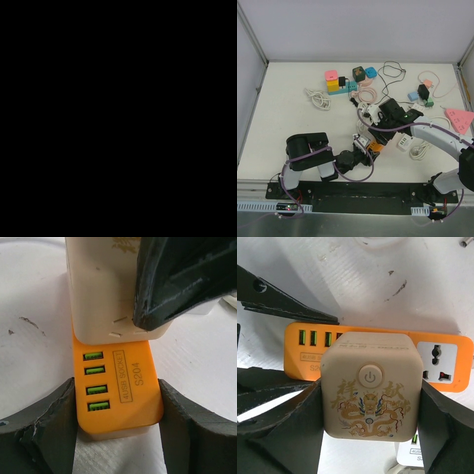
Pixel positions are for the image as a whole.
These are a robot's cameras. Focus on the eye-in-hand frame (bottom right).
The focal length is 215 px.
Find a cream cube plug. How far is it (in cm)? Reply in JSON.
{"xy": [371, 394], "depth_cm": 11.2}
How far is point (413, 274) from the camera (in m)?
0.19
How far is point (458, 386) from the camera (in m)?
0.17
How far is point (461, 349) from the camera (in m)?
0.17
